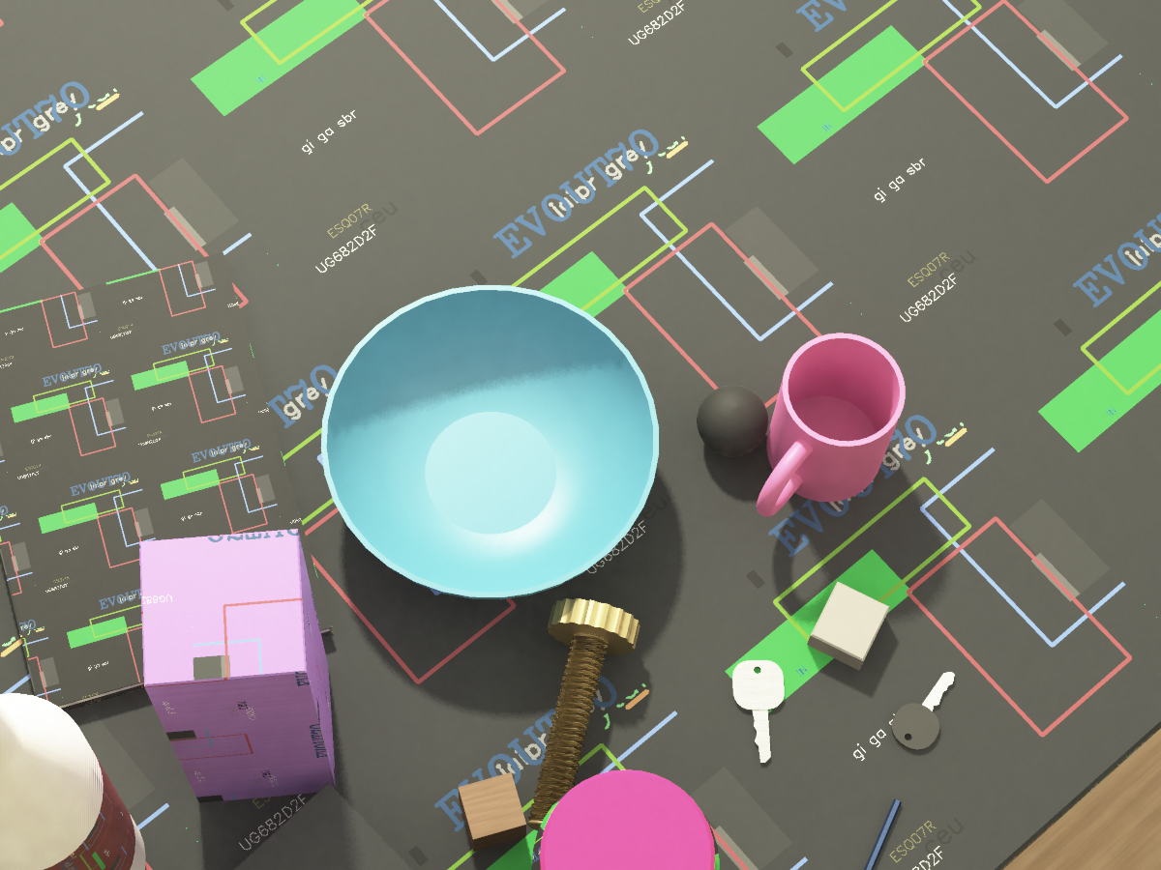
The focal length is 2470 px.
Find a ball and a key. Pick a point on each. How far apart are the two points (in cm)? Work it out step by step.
Ball: at (732, 420), depth ≈ 135.5 cm
Key: at (759, 697), depth ≈ 133.2 cm
Difference in the image plane ≈ 15.0 cm
Depth difference = 135.5 − 133.2 = 2.3 cm
Straight-line distance = √(difference in the image plane² + depth difference²) = √(15.0² + 2.3²) = 15.2 cm
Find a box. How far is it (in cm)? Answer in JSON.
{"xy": [237, 663], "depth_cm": 110.7}
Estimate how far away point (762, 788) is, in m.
1.317
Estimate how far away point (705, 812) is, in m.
1.311
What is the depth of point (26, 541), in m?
1.344
